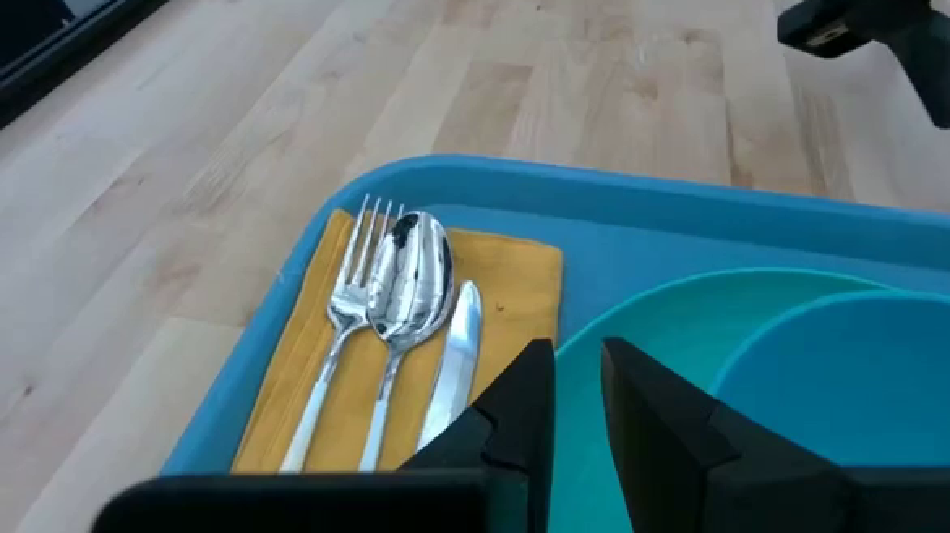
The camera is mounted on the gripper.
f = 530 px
Q1. Counting everything to the gripper's right as seen by the camera, is the utensil handle at (373, 446) one of the things counted?
A1. no

Q2. If the turquoise plate at (689, 321) were pushed to the left in the image, would it end up nearer the photo's centre?
A2. yes

Q3. Would a rule saying the gripper must be to the right of the utensil handle at (373, 446), in the camera's view, be satisfied?
A3. yes

